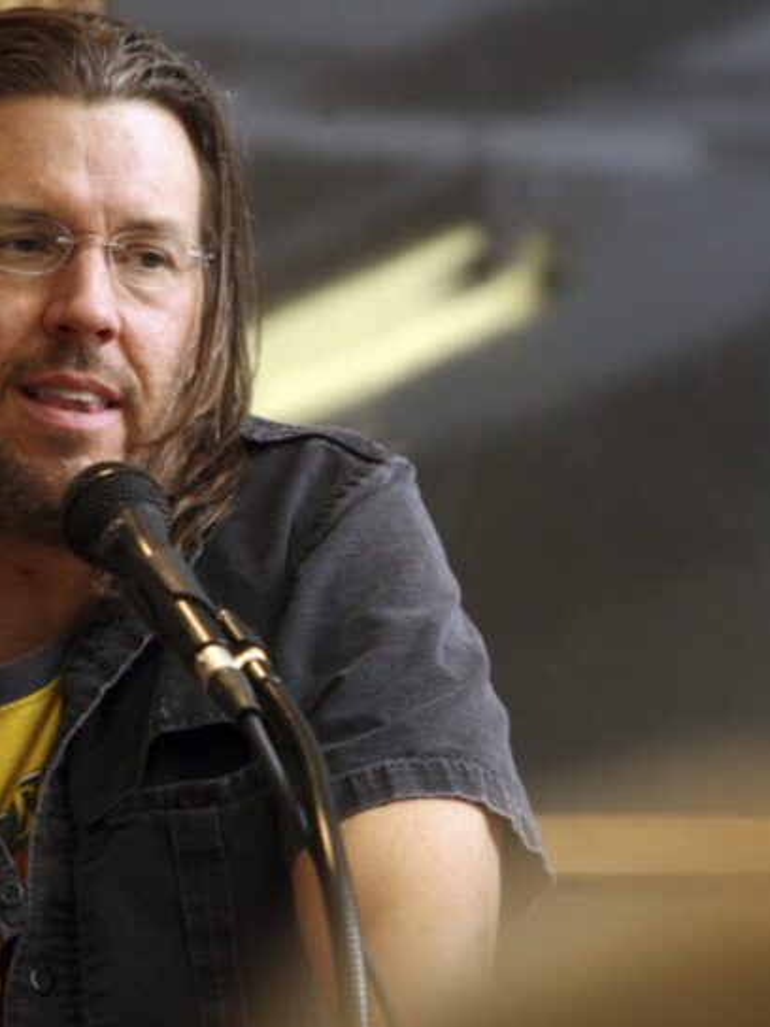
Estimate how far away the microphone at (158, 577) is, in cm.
683.7
